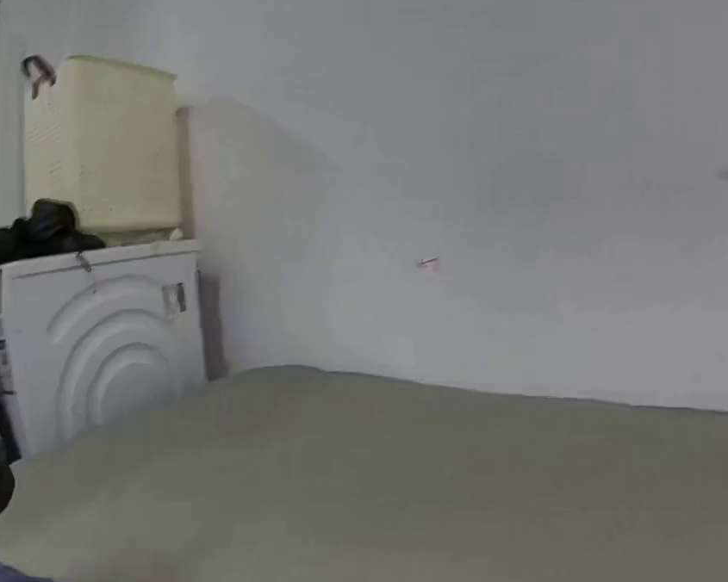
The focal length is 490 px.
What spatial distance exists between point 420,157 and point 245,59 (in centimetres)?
59.9

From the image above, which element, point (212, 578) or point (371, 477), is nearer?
point (212, 578)

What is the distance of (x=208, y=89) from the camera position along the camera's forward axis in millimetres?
1337

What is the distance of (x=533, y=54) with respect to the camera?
0.950 m

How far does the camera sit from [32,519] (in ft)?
1.567

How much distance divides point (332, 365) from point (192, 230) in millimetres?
597

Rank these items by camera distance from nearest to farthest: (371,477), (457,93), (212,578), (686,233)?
1. (212,578)
2. (371,477)
3. (686,233)
4. (457,93)

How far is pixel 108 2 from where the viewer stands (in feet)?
4.900

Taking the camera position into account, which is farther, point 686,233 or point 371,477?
point 686,233

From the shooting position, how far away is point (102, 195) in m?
1.064

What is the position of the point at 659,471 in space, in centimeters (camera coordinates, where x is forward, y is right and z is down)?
(57.0, 41.6, 23.2)

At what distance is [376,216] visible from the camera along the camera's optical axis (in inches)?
45.29

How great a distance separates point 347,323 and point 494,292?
37.4cm

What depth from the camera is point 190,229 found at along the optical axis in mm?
1411

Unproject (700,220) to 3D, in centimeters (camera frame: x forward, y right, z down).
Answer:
(83.3, 66.3, -16.8)

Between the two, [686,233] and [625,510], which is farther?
[686,233]

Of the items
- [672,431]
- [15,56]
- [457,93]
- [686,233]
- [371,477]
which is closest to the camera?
[371,477]

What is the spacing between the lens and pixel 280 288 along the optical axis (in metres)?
1.290

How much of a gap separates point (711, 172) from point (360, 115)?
2.557 feet

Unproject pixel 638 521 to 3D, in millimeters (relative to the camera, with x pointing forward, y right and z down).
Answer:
(453, 315, 244)

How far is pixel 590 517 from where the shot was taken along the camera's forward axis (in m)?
0.473

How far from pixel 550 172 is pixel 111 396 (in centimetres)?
105.8

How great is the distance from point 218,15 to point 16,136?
2.933 feet
